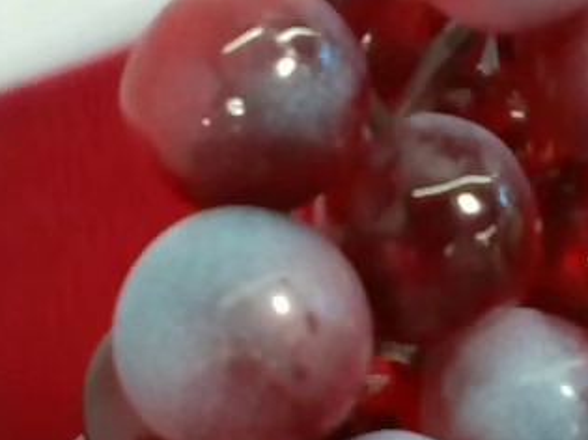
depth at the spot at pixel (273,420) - 85 mm
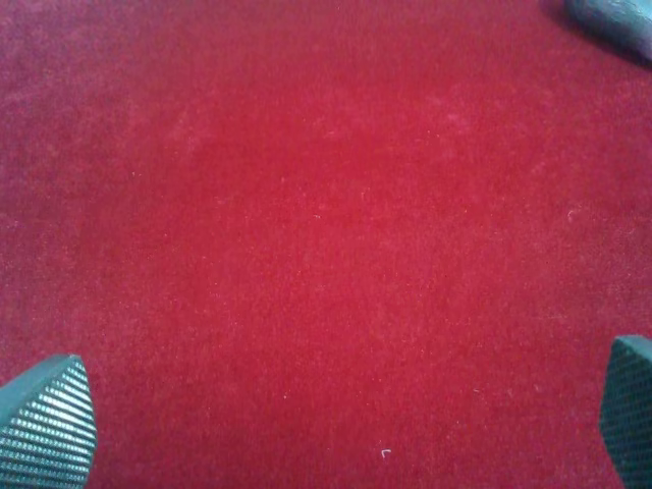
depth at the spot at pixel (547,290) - 414 mm
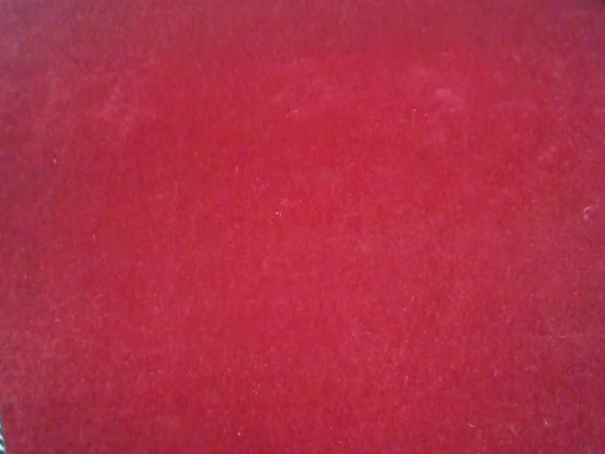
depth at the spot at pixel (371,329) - 403 mm
